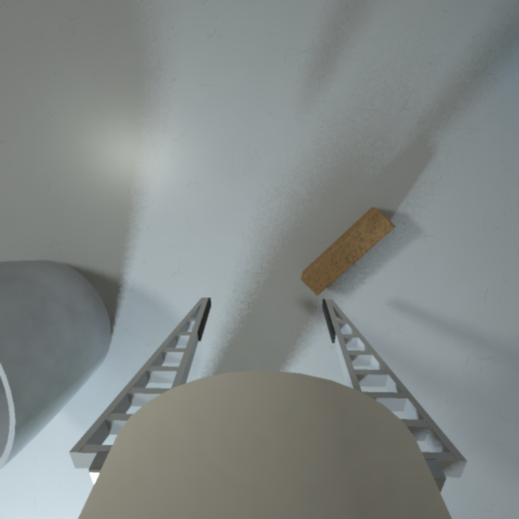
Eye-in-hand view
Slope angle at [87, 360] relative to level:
81 degrees
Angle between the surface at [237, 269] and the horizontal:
0 degrees
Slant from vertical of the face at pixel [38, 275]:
9 degrees
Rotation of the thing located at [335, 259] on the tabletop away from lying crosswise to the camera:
46 degrees
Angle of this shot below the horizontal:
74 degrees
